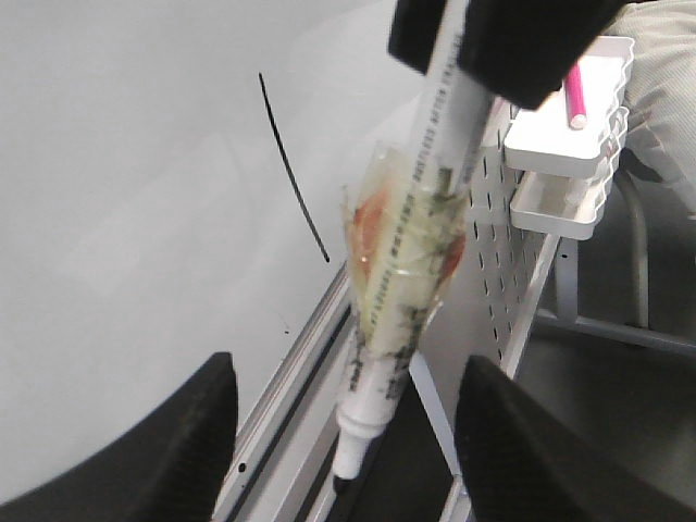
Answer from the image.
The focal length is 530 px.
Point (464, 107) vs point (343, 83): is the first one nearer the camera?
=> Yes
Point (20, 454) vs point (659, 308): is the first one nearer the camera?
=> Yes
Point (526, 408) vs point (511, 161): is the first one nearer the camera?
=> Yes
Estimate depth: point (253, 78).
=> About 20.5 centimetres
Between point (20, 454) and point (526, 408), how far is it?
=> About 14.4 centimetres
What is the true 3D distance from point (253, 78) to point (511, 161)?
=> About 35.3 centimetres
